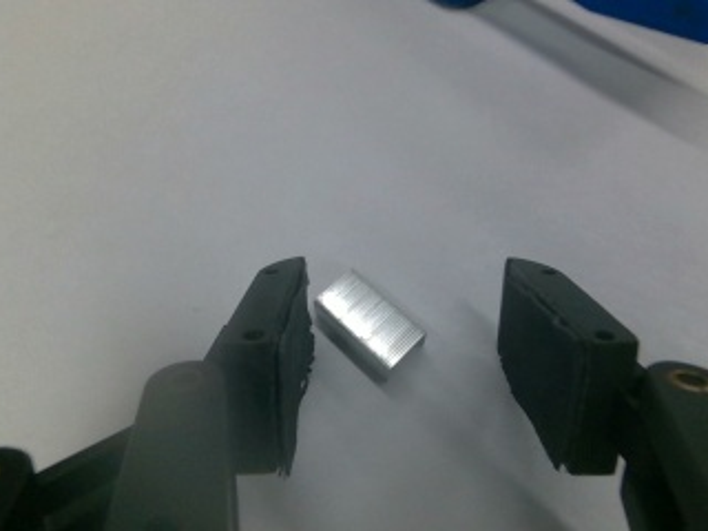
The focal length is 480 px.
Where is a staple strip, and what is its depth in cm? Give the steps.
Position in the image: (370, 324)
Edge pixels: (328, 286), (402, 360)
Size in pixels = √((402 − 328)² + (360 − 286)²) = 105 px
Actual size ≈ 2.5 cm
Depth = focal length × actual size / size in pixels = 480 × 2.5 / 105 = 11.4 cm
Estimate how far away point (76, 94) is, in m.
0.162
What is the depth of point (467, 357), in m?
0.112
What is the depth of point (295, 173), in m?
0.142
